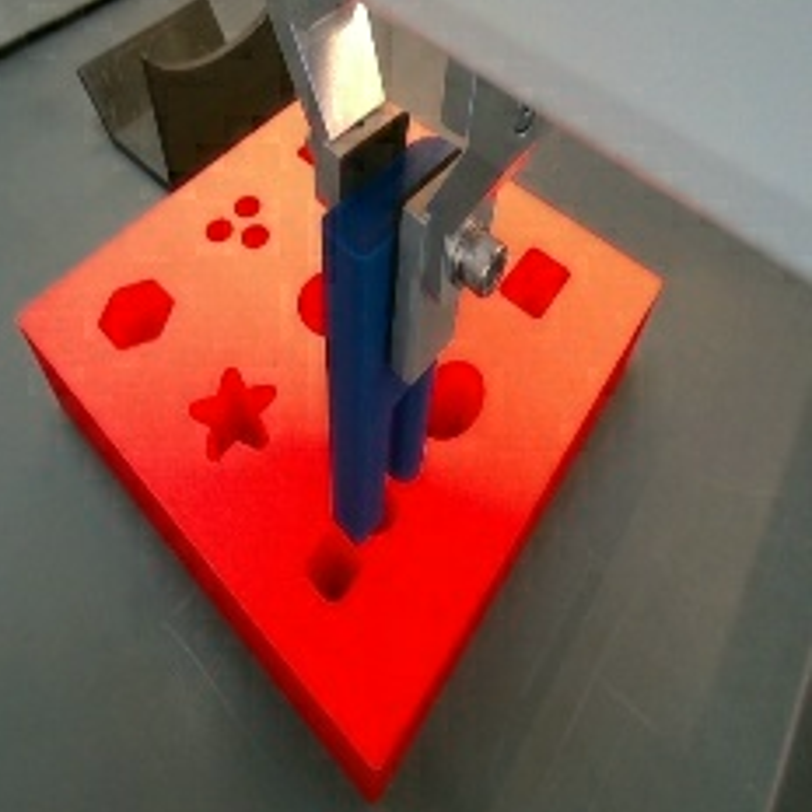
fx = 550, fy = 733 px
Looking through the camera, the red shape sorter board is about 0.252 m away.
